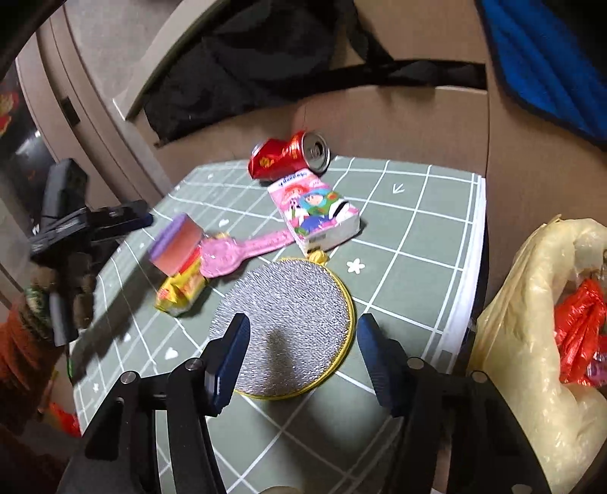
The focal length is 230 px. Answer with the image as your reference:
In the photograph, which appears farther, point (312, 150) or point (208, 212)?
point (208, 212)

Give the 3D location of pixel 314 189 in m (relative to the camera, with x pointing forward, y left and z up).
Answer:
(0.219, -0.012, 0.066)

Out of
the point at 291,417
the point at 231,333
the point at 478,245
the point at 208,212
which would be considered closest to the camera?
the point at 231,333

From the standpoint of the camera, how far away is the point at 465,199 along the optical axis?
0.170 metres

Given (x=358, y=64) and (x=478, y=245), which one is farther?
(x=358, y=64)

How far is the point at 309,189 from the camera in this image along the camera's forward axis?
22.2 cm

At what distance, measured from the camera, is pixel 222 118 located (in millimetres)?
353

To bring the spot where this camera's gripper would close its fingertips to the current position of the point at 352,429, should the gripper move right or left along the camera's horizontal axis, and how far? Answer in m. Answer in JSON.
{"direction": "right", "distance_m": 0.027}

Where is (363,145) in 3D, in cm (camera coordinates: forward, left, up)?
(26.0, -7.6, 13.9)

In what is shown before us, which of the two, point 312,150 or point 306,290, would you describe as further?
point 312,150

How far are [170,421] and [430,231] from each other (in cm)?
19.9

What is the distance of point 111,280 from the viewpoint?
338 mm

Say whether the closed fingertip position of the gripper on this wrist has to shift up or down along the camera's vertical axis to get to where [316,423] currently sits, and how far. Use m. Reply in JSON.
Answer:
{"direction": "down", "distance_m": 0.059}

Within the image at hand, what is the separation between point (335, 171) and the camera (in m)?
0.272

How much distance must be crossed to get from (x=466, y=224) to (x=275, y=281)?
165 mm

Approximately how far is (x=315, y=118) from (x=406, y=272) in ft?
0.755

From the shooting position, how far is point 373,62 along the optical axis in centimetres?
15.8

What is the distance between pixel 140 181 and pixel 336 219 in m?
0.833

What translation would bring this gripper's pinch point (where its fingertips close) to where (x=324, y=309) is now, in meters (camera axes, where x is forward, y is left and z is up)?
(0.024, -0.014, 0.002)

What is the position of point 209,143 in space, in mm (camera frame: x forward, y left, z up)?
(448, 208, 257)

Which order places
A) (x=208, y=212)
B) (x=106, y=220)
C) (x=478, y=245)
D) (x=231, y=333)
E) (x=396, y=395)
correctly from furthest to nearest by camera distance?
(x=208, y=212), (x=106, y=220), (x=478, y=245), (x=231, y=333), (x=396, y=395)

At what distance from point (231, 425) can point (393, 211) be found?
216mm

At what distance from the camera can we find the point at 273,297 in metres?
0.169

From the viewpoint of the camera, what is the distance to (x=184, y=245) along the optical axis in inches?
7.82

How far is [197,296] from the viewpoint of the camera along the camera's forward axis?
0.643ft

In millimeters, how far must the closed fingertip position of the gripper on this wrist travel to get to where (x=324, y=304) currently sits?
30

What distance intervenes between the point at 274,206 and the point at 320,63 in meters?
0.178
